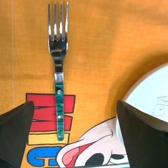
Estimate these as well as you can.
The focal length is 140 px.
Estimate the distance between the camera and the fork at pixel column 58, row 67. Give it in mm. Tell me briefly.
190 millimeters.
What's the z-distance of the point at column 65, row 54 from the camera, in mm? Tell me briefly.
Maybe 188 millimeters.
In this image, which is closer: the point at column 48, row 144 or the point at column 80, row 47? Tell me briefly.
Closer: the point at column 80, row 47
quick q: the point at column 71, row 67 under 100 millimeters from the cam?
No
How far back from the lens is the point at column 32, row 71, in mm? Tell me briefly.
190 millimeters, roughly.
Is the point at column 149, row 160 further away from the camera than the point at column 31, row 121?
No
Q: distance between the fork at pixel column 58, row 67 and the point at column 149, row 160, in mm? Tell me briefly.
Approximately 144 millimeters.
